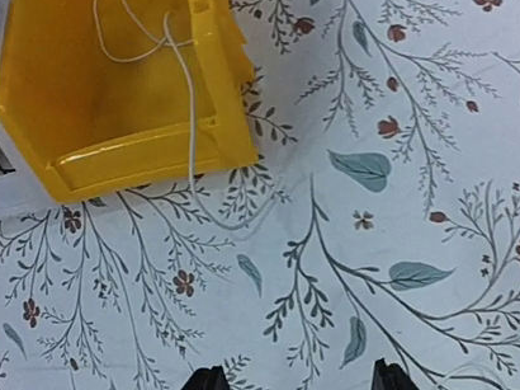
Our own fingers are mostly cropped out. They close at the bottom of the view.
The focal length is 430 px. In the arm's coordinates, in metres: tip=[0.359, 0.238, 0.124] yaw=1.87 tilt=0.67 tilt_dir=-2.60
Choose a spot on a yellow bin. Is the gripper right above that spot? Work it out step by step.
Yellow bin: at (95, 125)
Where the gripper would land: (340, 316)
Offset right in the image ≈ -0.146 m
Offset up in the image ≈ 0.110 m
Image right, in the arm's axes = (cos(yaw), sin(yaw)) = (cos(1.87), sin(1.87)) = (-0.295, 0.956)
Image up, in the arm's axes = (-sin(yaw), cos(yaw)) = (-0.956, -0.295)
Move = offset right · image right + offset up · image up = -0.146 · (-0.295, 0.956) + 0.110 · (-0.956, -0.295) = (-0.062, -0.172) m
Target = tip + move = (0.359, 0.238) + (-0.062, -0.172) = (0.297, 0.066) m
Distance to move = √((-0.062)² + (-0.172)²) = 0.183 m
Lined up (within 0.02 m)? 0.183 ≥ 0.02, so no
